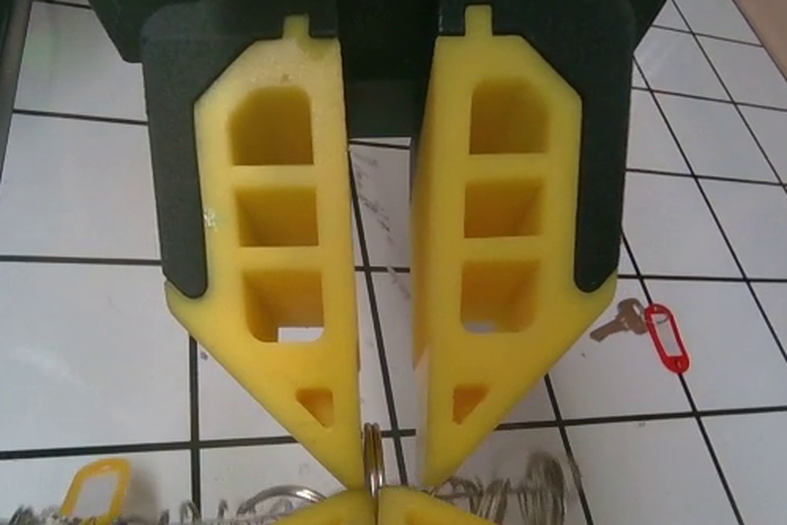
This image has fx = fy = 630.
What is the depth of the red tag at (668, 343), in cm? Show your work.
Real span ≈ 4.8 cm
Edge pixels: (654, 305), (679, 373)
Span in the image = √((679 − 654)² + (373 − 305)²) = 72 px
Depth = focal length × real span ÷ span in the image = 630 × 4.8 ÷ 72 = 42.0 cm
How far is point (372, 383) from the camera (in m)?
0.331
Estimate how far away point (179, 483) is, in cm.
27.8
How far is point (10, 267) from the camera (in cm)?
30.6
